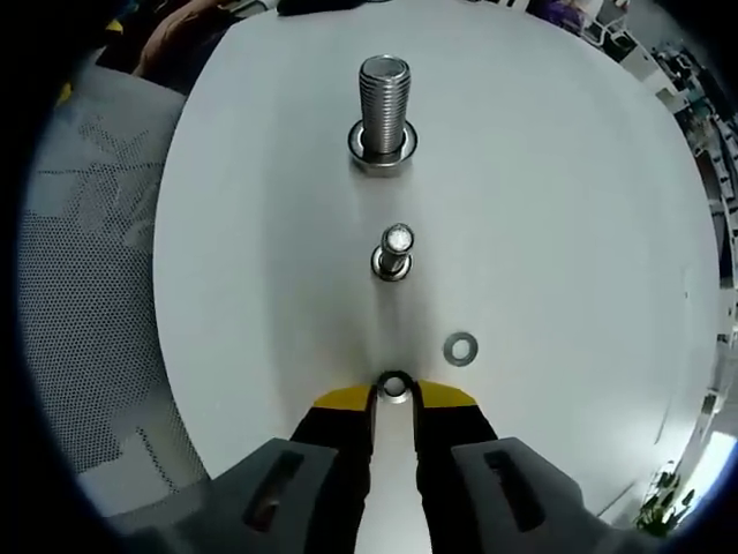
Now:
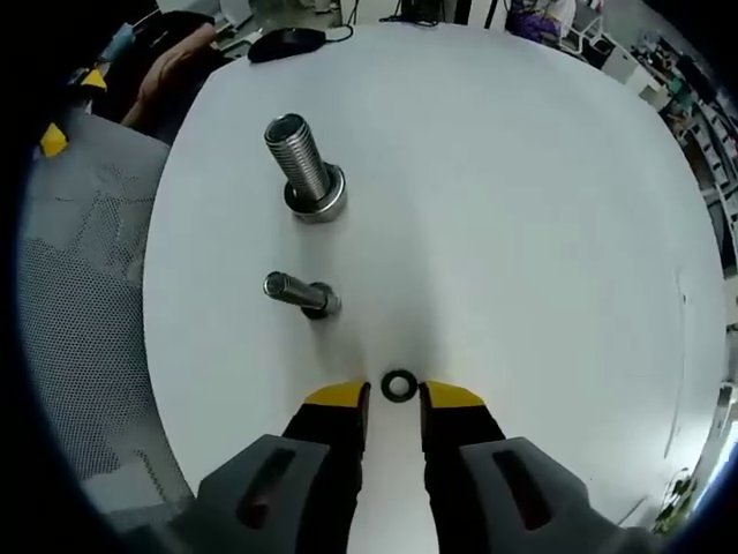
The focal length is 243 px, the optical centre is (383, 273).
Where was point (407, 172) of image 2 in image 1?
[466, 137]
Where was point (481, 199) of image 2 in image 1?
[532, 173]
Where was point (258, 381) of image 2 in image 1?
[303, 351]
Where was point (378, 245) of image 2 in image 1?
[443, 205]
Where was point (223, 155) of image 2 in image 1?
[254, 102]
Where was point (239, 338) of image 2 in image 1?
[280, 303]
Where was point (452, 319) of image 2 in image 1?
[509, 284]
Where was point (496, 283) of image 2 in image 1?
[545, 254]
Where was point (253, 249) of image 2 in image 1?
[299, 202]
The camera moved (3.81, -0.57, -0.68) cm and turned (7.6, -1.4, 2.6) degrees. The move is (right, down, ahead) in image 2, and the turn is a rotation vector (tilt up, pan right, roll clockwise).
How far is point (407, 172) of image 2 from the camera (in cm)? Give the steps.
Match in image 1: (466, 137)
Lens distortion: too large to triangulate
Estimated depth ≈ 15.0 cm
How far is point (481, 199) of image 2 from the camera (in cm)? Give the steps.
Match in image 1: (532, 173)
Lens distortion: too large to triangulate
Estimated depth ≈ 14.6 cm
